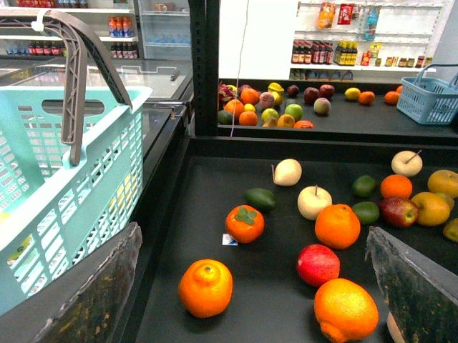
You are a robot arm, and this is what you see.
camera to the teal basket at (71, 179) distance pls
(Unit: mm) Roughly is fine. Return JSON.
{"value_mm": 237}

camera to the orange persimmon at (245, 224) distance pls
(Unit: mm) Roughly is fine. Return JSON.
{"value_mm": 624}

Am I right that the orange persimmon at (245, 224) is wider than 100 millimeters? Return JSON.
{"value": false}

